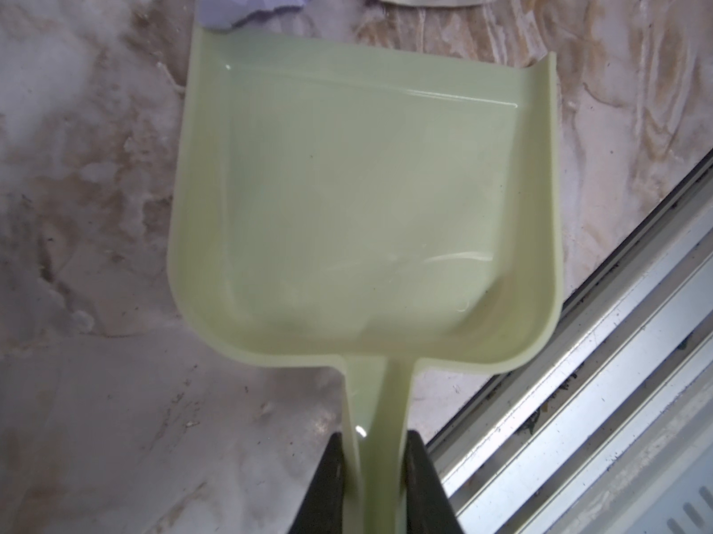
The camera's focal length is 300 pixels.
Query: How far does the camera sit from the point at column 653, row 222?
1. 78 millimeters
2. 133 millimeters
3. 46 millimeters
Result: 2
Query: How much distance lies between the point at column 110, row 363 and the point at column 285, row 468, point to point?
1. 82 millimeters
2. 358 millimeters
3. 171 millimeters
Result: 1
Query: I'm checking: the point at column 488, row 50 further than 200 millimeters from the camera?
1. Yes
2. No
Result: 2
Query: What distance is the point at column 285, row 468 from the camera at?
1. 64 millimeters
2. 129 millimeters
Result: 2
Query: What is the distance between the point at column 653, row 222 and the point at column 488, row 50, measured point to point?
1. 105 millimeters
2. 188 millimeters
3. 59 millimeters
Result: 1
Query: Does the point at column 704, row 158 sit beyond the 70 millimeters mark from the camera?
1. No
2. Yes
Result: 2
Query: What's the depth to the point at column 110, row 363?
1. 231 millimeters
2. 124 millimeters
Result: 2
